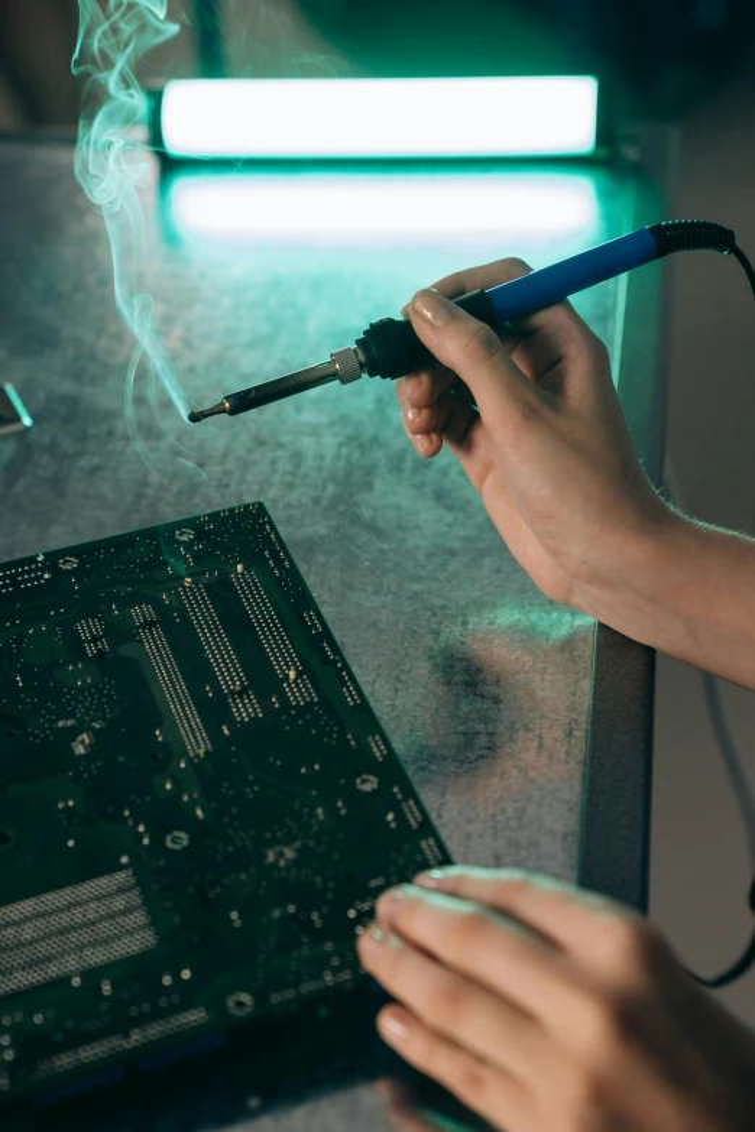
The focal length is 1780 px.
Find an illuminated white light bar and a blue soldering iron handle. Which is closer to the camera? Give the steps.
Illuminated white light bar: pixel (379, 114), depth ≈ 104.4 cm
Blue soldering iron handle: pixel (508, 301), depth ≈ 78.8 cm
Compare the depths: 78.8 < 104.4
Closer: blue soldering iron handle
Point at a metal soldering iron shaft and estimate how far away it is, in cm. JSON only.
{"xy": [271, 391], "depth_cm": 77.1}
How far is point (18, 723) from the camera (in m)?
0.686
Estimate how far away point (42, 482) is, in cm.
83.5
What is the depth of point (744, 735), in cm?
113.5
